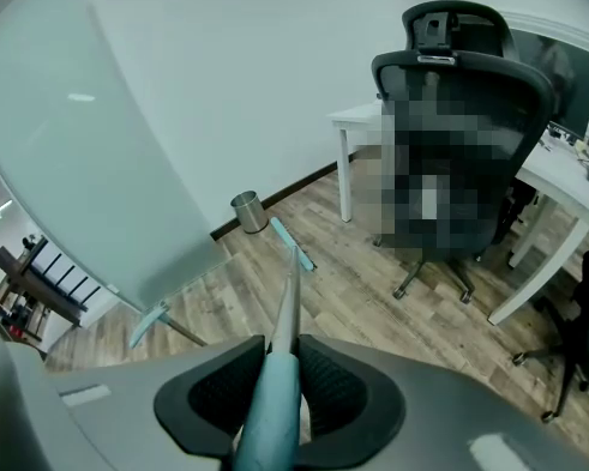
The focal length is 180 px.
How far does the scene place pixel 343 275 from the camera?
1.048 meters

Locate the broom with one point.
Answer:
[269, 438]

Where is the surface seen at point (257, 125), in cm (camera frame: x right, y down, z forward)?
(-29.6, -91.4, 135.3)

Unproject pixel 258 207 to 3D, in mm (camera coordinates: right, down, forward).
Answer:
(-293, -229, 1455)

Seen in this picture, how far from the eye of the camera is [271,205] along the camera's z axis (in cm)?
177.8

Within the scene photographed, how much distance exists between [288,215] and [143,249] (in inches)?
46.22

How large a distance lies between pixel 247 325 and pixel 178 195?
35.32 inches

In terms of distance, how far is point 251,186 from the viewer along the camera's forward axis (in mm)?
1578

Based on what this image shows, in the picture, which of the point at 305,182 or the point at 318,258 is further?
the point at 305,182

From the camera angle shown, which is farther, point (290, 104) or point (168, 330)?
point (290, 104)

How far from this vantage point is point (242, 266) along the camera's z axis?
4.178ft

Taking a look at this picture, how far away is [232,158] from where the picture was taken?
4.499ft

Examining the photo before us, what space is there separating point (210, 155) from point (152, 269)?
3.148 feet

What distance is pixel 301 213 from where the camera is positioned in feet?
5.158

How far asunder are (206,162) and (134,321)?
1444 millimetres

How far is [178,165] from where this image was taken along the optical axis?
45.51 inches

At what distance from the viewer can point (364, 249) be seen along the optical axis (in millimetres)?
1144

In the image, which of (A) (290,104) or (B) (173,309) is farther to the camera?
(A) (290,104)
